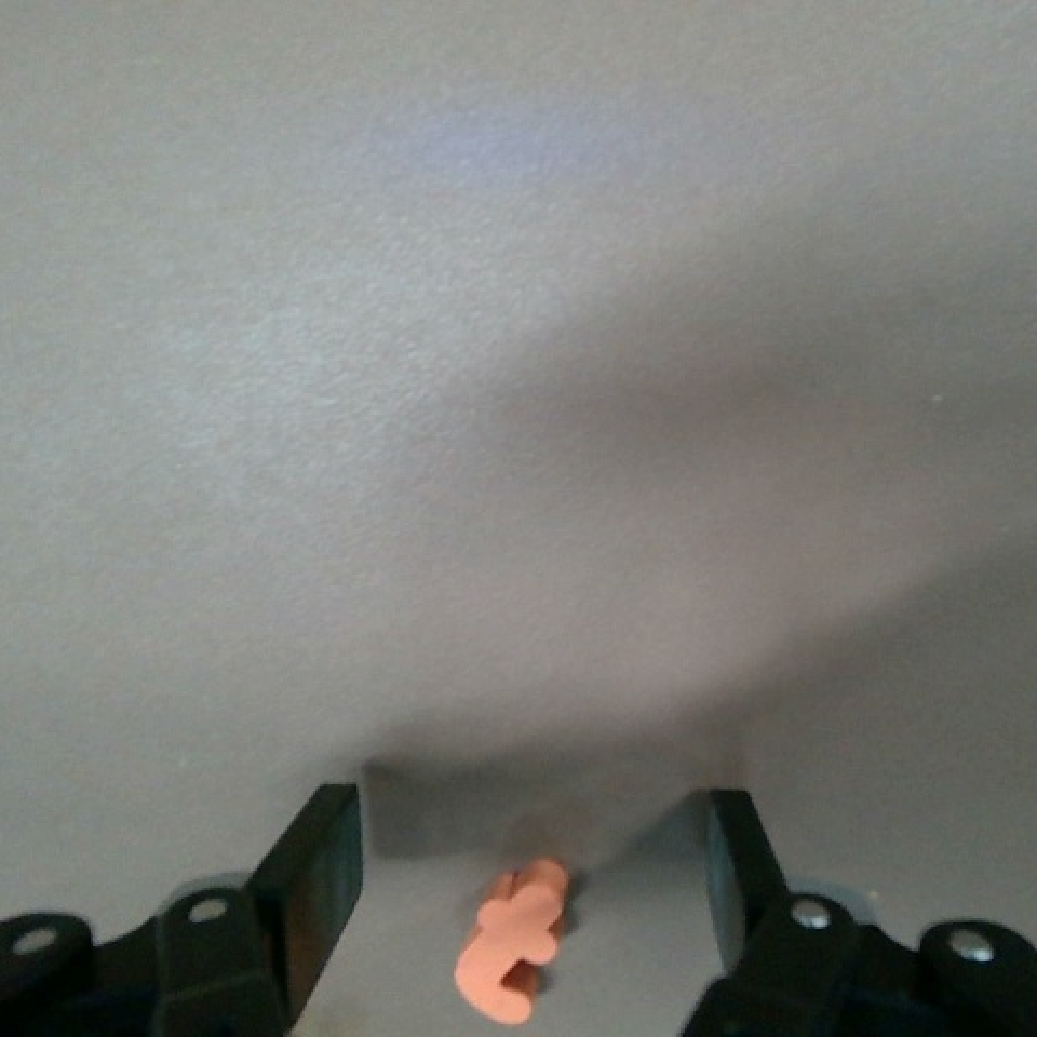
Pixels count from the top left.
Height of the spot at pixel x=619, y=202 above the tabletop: 0 inches
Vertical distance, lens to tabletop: 6 inches
